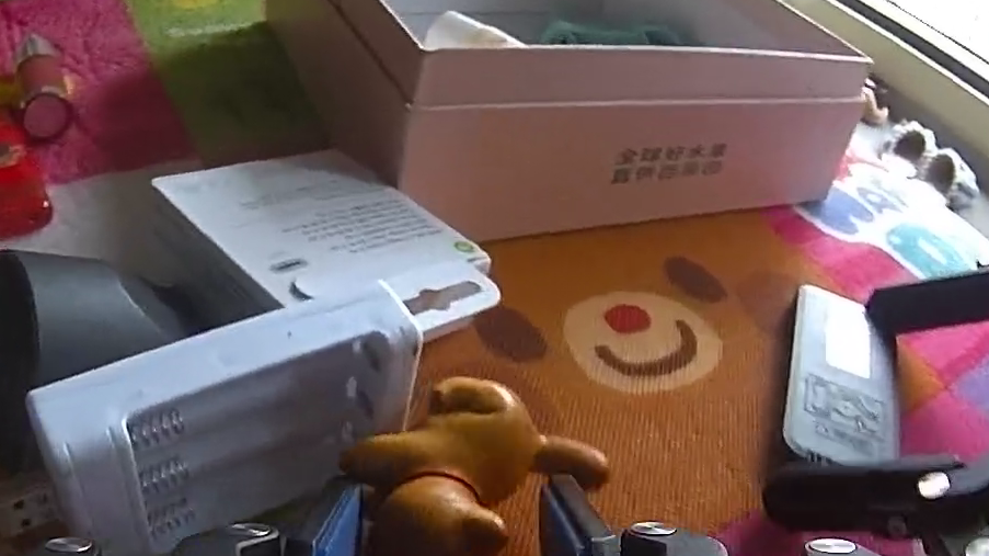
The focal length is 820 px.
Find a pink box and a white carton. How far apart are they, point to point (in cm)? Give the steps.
Pink box: pixel (619, 143), depth ≈ 26.5 cm
White carton: pixel (314, 230), depth ≈ 21.3 cm
Difference across the image ≈ 9.8 cm
Depth difference = 26.5 - 21.3 = 5.2 cm
Total distance = sqrt(difference across the image^2 + depth difference^2) = sqrt(9.8^2 + 5.2^2) = 11.1 cm
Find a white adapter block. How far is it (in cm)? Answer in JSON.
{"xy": [227, 417], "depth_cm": 14.9}
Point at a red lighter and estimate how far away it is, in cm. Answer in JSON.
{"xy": [8, 170], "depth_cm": 24.6}
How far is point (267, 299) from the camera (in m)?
0.181
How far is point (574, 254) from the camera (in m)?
0.274
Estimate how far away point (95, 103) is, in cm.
31.3
